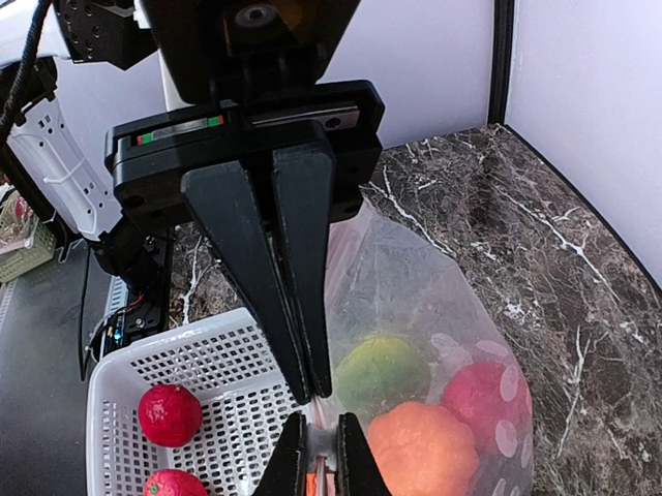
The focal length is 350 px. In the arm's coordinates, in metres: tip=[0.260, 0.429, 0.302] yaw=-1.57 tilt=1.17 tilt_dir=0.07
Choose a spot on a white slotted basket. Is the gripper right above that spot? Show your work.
White slotted basket: at (217, 355)
Going straight down, the gripper lands at: (322, 428)
Error right in the image ≈ -0.150 m
Error up in the image ≈ 0.128 m
Image right, in the arm's axes = (cos(yaw), sin(yaw)) = (cos(-1.57), sin(-1.57)) = (0.001, -1.000)
Image up, in the arm's axes = (-sin(yaw), cos(yaw)) = (1.000, 0.001)
Move = error right × image right + error up × image up = -0.150 × (0.001, -1.000) + 0.128 × (1.000, 0.001) = (0.128, 0.150) m
Target = tip + move = (0.260, 0.429) + (0.128, 0.150) = (0.388, 0.579) m
Distance to move = √(0.128² + 0.150²) = 0.197 m
Lined up (within 0.02 m)? 0.197 ≥ 0.02, so no
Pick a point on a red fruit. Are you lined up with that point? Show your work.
Red fruit: at (169, 410)
Going straight down, the gripper lands at: (322, 428)
Error right in the image ≈ -0.194 m
Error up in the image ≈ 0.060 m
Image right, in the arm's axes = (cos(yaw), sin(yaw)) = (cos(-1.57), sin(-1.57)) = (0.001, -1.000)
Image up, in the arm's axes = (-sin(yaw), cos(yaw)) = (1.000, 0.001)
Move = error right × image right + error up × image up = -0.194 × (0.001, -1.000) + 0.060 × (1.000, 0.001) = (0.060, 0.194) m
Target = tip + move = (0.260, 0.429) + (0.060, 0.194) = (0.320, 0.623) m
Distance to move = √(0.060² + 0.194²) = 0.203 m
Lined up (within 0.02 m)? 0.203 ≥ 0.02, so no
